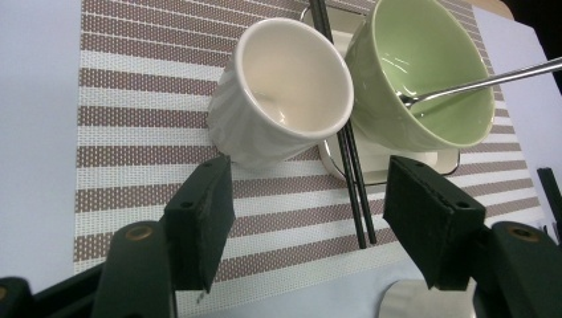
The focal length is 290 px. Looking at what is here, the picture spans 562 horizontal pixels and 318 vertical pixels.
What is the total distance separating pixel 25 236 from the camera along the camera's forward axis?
0.129 m

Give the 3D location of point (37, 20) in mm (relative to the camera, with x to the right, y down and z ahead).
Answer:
(-131, -75, 154)

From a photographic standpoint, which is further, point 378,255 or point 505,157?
point 505,157

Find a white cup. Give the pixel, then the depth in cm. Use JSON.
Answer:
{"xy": [285, 85], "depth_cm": 17.9}

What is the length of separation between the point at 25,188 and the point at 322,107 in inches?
5.93

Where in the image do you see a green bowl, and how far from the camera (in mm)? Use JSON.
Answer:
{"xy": [424, 85], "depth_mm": 253}

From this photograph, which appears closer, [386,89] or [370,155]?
[386,89]

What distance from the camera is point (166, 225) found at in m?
0.070

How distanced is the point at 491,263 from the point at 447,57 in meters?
0.224

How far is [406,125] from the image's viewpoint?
0.174 metres

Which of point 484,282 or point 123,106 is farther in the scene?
point 123,106

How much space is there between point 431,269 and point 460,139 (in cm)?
15.8

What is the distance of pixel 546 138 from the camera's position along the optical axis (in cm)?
40.1

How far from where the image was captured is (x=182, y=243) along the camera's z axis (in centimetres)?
7.1

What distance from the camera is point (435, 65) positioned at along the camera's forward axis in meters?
0.245

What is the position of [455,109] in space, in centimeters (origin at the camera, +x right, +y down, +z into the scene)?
(14.3, -4.1, 23.5)

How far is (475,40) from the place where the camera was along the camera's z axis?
38.3cm

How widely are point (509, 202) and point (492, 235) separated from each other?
0.322m

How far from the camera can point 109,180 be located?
0.488 feet

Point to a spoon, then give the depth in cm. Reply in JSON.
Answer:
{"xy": [484, 81], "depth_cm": 22.0}
